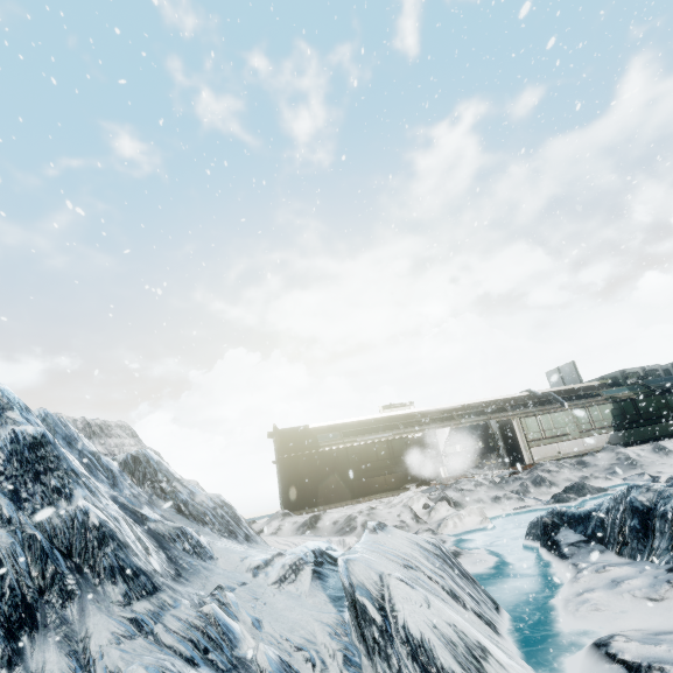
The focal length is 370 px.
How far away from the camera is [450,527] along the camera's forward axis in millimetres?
12293

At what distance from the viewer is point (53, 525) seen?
5.25 meters

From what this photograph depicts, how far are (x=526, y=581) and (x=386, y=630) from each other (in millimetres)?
5029

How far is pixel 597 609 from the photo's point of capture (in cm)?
509

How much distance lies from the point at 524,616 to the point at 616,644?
2330 mm

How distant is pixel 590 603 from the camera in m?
5.26

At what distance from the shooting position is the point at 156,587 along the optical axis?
15.9 feet

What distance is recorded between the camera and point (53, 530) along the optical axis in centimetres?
519

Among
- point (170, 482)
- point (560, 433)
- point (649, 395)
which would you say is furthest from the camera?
point (649, 395)

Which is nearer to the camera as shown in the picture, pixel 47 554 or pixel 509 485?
pixel 47 554

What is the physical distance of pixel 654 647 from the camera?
380cm

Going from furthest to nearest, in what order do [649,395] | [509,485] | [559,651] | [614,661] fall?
[649,395] > [509,485] > [559,651] > [614,661]

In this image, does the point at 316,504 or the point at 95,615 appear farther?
the point at 316,504

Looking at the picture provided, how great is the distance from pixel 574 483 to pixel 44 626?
662 inches

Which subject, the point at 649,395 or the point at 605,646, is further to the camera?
the point at 649,395

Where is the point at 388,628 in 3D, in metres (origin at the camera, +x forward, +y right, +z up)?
(4.19, 0.61, -3.38)

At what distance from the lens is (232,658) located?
417 centimetres

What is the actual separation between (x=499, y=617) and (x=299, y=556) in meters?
3.18

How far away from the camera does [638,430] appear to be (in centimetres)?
2306

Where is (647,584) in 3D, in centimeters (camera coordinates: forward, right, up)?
(534, 460, -370)

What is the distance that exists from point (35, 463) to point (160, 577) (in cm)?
293

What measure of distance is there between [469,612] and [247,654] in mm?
2964

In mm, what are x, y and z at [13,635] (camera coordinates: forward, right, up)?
(4019, -3501, -3268)
